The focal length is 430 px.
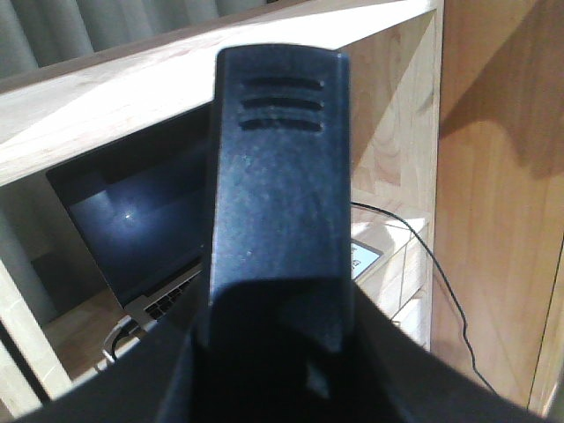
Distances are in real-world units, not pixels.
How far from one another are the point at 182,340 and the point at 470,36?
765 mm

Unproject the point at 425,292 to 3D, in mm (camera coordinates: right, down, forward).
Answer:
(286, 184, 807)

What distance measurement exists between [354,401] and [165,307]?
0.588m

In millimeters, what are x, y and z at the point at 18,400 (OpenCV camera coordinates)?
(-178, 146, 307)

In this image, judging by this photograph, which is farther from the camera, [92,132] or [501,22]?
[501,22]

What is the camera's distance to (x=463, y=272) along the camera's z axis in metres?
0.924

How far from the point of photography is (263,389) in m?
0.080

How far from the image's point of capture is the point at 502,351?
947 millimetres

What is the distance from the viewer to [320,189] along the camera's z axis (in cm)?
8.9

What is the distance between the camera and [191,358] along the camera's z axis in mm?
76

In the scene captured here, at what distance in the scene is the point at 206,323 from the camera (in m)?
0.082

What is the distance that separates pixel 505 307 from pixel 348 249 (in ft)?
3.124

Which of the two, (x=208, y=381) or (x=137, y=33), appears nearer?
(x=208, y=381)

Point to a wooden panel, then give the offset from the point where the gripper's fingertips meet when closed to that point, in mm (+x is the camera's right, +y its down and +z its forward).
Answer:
[501,220], offset (429, 21, 690)

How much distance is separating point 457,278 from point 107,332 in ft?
2.341

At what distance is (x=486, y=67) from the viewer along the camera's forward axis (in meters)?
0.708

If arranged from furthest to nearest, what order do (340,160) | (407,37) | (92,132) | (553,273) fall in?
(553,273) > (407,37) > (92,132) > (340,160)

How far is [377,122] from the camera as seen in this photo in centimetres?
73.4

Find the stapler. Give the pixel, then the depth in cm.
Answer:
[278,193], 8.8 cm
